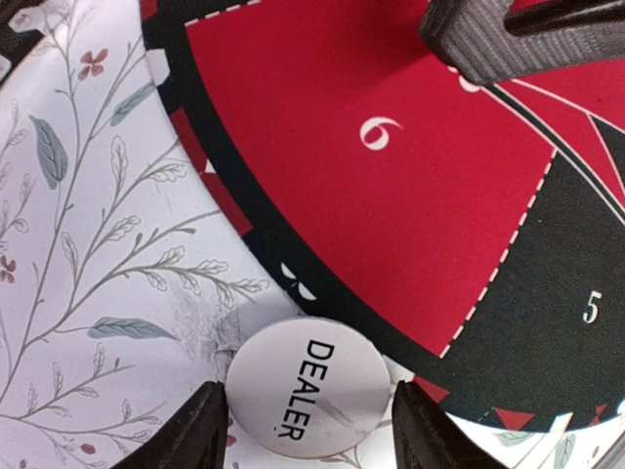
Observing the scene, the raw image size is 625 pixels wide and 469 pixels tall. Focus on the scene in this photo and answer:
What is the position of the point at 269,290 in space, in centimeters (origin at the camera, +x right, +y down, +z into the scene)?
(-1.2, 1.8, 9.9)

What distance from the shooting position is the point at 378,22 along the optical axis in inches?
3.85

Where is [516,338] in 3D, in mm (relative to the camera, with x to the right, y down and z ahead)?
(75, 39, 101)

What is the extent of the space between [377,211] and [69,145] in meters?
0.11

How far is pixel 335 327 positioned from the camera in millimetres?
85

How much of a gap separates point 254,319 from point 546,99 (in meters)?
0.14

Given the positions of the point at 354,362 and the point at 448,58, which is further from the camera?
the point at 354,362

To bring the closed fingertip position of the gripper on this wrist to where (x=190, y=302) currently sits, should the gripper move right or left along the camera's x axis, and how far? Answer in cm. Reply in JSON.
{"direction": "left", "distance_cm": 3.7}

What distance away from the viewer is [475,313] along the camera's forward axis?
100 mm

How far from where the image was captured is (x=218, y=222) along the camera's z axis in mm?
98

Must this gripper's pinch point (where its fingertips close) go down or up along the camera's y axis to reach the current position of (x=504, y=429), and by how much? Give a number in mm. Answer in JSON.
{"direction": "down", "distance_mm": 28}

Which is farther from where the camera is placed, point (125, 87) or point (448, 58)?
point (125, 87)

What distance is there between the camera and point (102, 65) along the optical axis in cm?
9.6

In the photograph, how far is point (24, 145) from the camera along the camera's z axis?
0.09 m

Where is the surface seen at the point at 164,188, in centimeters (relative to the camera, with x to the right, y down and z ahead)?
(-4.6, -1.3, 9.7)

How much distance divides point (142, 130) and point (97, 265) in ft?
0.16

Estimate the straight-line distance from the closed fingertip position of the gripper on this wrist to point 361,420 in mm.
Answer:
17

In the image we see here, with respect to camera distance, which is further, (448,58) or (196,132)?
(196,132)

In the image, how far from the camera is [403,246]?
0.10m

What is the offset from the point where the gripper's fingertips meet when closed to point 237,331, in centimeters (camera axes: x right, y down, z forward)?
(-2.3, -2.0, 0.5)

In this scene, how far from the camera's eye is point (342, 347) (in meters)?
0.09

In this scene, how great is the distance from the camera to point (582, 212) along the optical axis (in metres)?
0.10

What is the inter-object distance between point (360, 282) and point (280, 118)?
5.5cm

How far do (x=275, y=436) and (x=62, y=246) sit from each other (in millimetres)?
96

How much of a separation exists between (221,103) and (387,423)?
0.12m
